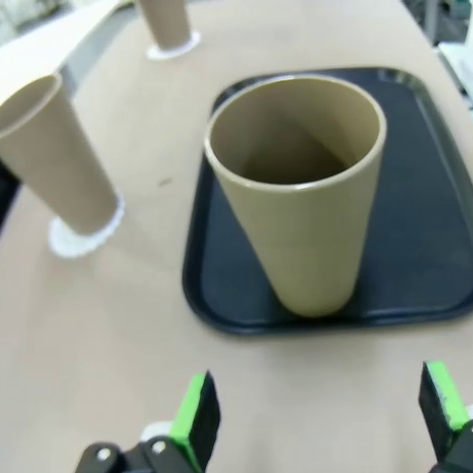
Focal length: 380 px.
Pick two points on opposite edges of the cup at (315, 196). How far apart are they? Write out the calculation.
True size ≈ 7.5 cm
Edges: (216, 178), (371, 207)
Size in pixels = √((371 - 216)² + (207 - 178)²) = 158 px
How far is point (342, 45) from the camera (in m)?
0.499
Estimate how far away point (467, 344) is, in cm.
25.8
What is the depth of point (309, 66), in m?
0.474
